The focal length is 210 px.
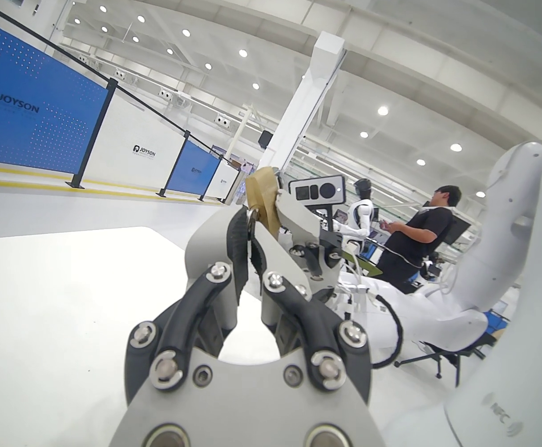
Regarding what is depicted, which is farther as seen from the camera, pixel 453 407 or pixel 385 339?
pixel 385 339

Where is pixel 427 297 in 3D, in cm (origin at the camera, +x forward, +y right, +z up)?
(46.3, 33.7, -15.9)

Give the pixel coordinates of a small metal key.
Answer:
(250, 218)

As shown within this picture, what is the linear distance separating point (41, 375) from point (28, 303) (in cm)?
12.1

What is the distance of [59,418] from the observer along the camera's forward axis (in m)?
0.173

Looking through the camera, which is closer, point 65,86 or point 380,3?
point 65,86

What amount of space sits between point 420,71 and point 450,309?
5.570 metres

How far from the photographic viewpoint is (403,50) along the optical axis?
4179 mm

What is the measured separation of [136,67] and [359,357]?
9.331 metres

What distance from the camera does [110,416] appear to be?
207 mm

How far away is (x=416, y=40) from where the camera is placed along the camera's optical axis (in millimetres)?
4139

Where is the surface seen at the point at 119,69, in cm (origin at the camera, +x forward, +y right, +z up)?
(633.0, -491.3, 507.2)

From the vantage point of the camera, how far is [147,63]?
653.3 cm

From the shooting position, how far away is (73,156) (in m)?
1.911

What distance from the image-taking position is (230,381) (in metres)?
0.065

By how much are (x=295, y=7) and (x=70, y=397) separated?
648.5cm

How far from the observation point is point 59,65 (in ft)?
4.751

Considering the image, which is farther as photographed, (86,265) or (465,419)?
(86,265)
